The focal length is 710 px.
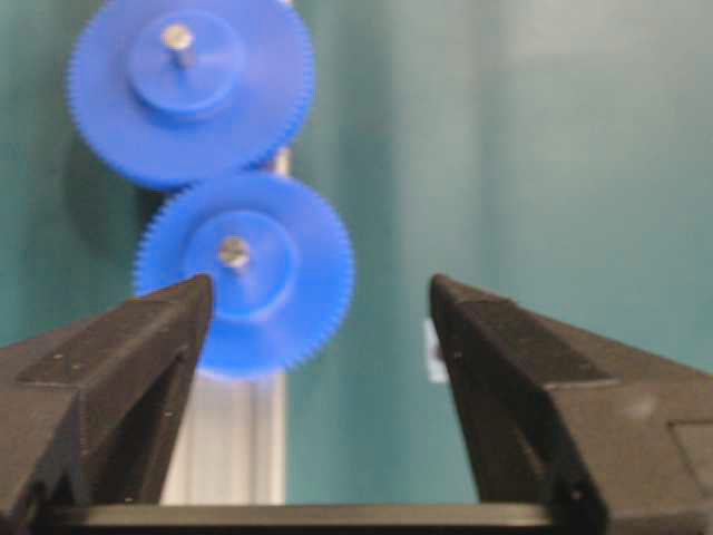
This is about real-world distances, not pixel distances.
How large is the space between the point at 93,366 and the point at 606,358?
3.02 inches

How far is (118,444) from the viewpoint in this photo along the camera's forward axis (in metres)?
0.129

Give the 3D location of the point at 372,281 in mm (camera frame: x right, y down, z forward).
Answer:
(16, 11, 400)

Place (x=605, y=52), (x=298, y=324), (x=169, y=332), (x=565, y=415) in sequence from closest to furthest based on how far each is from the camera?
(x=565, y=415)
(x=169, y=332)
(x=298, y=324)
(x=605, y=52)

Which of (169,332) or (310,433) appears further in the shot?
(310,433)

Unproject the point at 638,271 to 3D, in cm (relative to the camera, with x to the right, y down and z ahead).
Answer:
(16.5, 0.5, 39.7)

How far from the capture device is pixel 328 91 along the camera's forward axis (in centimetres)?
43.9

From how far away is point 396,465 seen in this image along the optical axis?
350 millimetres

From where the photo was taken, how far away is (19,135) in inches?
16.89

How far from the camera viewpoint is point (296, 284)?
1.057 feet

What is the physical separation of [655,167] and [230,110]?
252 mm

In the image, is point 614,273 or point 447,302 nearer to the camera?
point 447,302

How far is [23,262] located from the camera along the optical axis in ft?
1.322

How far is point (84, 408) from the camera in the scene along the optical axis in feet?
0.314

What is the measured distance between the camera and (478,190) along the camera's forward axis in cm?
42.0

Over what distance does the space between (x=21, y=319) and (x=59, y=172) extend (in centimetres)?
9.3

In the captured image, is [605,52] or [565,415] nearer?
[565,415]

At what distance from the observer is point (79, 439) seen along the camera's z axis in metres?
0.095

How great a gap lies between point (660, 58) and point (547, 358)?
0.397m

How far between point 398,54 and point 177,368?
0.343 metres

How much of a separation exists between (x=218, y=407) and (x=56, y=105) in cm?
22.0

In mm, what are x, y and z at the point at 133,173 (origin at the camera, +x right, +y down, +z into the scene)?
(-104, -44, 349)

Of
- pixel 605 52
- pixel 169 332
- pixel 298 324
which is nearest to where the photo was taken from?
pixel 169 332
